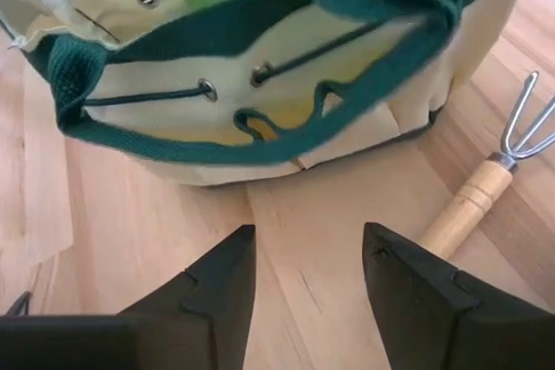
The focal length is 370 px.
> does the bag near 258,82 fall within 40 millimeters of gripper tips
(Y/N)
N
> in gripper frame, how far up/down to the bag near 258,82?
37 millimeters up
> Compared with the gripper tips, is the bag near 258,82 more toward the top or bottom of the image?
top
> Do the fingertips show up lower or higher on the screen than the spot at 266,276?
higher
